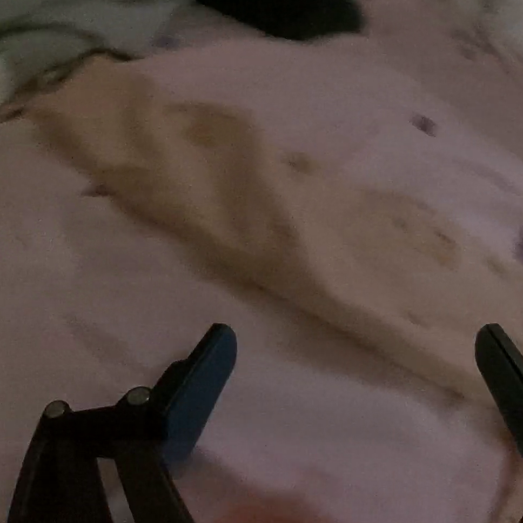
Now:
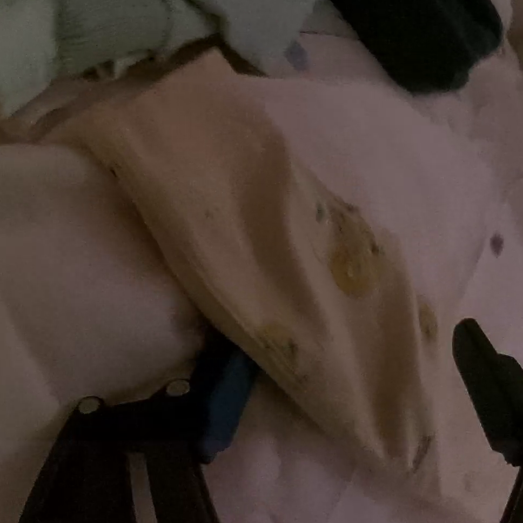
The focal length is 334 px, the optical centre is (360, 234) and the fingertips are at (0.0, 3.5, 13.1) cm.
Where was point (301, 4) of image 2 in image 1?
[155, 12]
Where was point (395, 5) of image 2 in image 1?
out of view
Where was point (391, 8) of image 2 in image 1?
out of view
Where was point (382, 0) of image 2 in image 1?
out of view
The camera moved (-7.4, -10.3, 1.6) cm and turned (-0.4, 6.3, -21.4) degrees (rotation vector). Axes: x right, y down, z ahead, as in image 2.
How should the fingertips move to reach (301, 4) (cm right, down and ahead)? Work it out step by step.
In image 1: (155, 12)
Lens distortion: too large to triangulate
Depth by eye: about 14.5 cm
Right of the camera: about -3.1 cm
Down from the camera: about -12.2 cm
Offset = (right, down, depth) - fingertips = (-3.1, -12.2, 14.5) - (0.0, 3.5, 13.1) = (-3.1, -15.7, 1.4) cm
Between the fingers? no
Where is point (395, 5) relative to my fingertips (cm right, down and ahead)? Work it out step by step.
In image 1: out of view, so can't triangulate
Depth by eye: about 24.1 cm
Right of the camera: about 3.0 cm
Down from the camera: about -20.0 cm
Offset = (right, down, depth) - fingertips = (3.0, -20.0, 24.1) - (0.0, 3.5, 13.1) = (3.0, -23.5, 11.0) cm
Between the fingers? no
